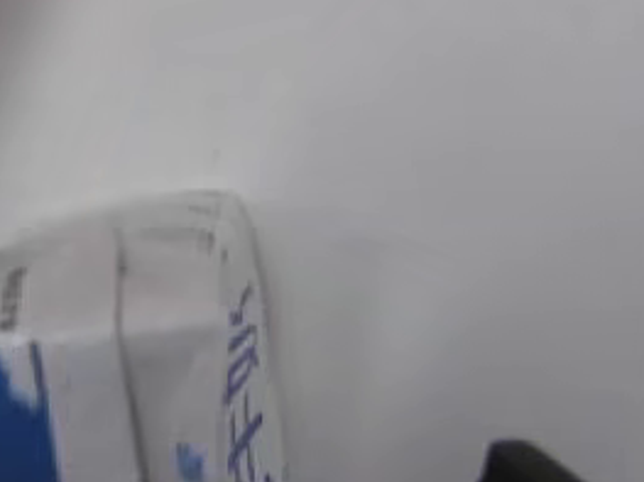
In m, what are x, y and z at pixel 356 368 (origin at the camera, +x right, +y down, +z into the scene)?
(0.006, 0.023, 0.219)

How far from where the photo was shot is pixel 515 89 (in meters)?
0.22

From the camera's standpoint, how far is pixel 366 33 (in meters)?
0.21

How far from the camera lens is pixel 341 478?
22.1 cm

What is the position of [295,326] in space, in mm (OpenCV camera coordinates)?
(-5, 15, 217)

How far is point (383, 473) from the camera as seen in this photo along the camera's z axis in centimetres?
22.2

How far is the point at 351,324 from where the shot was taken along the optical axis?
0.716ft

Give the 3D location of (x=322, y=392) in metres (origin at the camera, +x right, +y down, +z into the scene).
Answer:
(0.000, 0.028, 0.219)

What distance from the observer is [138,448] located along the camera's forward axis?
0.376ft

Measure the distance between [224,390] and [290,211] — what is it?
0.333 feet

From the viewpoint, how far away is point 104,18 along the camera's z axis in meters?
0.21

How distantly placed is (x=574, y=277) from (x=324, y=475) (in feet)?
0.19

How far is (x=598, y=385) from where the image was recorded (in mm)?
223

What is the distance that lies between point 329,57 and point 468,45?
2.4cm

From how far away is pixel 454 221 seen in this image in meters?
0.22

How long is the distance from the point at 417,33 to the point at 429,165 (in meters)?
0.02

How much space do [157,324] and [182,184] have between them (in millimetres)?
102

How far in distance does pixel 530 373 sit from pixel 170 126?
0.08 meters
